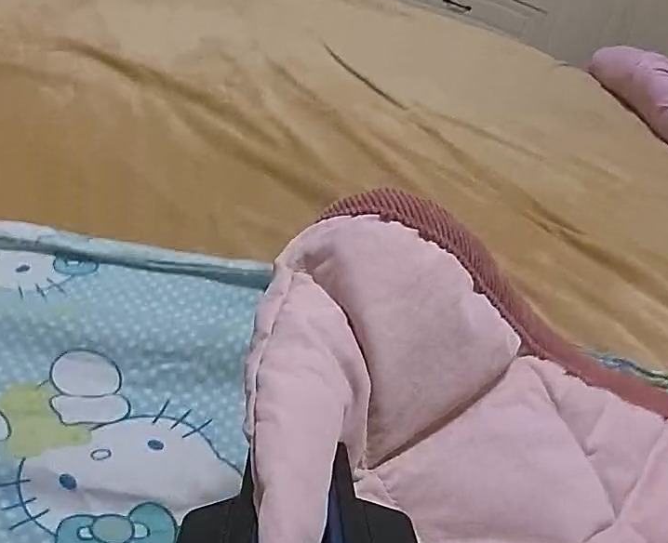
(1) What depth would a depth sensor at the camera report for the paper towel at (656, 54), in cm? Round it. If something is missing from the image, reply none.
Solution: none
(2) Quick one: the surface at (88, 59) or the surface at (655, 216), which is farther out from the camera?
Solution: Probably the surface at (655, 216).
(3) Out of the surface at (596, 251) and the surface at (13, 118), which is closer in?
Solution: The closer one is the surface at (13, 118).
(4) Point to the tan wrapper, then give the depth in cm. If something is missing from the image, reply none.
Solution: none
